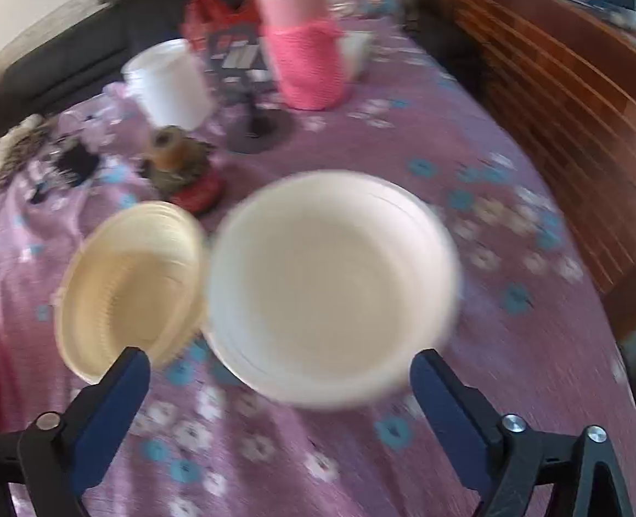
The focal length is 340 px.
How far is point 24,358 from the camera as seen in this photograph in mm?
232

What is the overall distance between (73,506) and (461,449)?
0.09 meters

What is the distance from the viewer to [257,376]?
0.544 ft

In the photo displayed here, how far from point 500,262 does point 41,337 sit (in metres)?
0.42

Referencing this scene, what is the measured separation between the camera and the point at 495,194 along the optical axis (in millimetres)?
257

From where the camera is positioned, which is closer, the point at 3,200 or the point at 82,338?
the point at 82,338

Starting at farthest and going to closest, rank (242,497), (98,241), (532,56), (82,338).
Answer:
1. (532,56)
2. (98,241)
3. (82,338)
4. (242,497)

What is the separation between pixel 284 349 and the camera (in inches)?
8.34

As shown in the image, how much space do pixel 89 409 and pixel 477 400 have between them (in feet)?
0.33

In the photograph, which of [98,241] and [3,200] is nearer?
[98,241]

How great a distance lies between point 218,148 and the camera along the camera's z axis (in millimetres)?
345

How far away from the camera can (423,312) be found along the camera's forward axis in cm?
18.1

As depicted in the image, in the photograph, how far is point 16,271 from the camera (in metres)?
0.29

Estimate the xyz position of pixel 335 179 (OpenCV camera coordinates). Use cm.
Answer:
(1.2, -5.4, 22.5)

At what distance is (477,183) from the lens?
267 millimetres

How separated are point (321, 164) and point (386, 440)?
237 millimetres

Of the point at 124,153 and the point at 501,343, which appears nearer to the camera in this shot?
the point at 501,343

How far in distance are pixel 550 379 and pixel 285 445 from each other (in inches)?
7.27

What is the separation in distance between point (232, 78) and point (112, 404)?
31.5cm

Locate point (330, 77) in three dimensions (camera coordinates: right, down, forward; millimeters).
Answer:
(18, -194, 326)

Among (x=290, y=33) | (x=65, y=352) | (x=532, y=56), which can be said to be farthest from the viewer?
(x=532, y=56)

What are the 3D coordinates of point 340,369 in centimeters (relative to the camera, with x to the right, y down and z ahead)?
(1.5, 7.1, 20.7)

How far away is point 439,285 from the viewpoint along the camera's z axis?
177 mm
